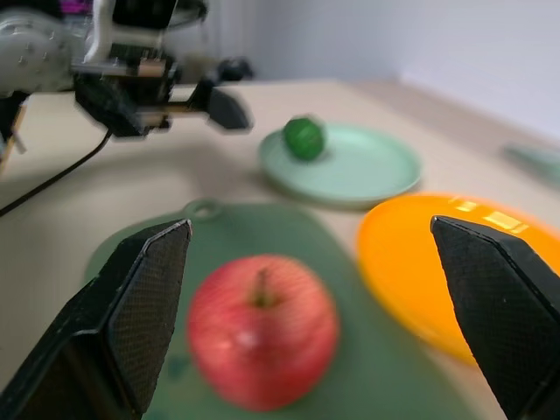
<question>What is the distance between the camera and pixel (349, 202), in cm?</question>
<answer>approximately 35.8cm</answer>
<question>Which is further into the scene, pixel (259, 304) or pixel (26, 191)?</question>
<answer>pixel (26, 191)</answer>
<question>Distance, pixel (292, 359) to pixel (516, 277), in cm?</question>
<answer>approximately 11.7cm</answer>
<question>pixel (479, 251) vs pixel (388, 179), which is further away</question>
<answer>pixel (388, 179)</answer>
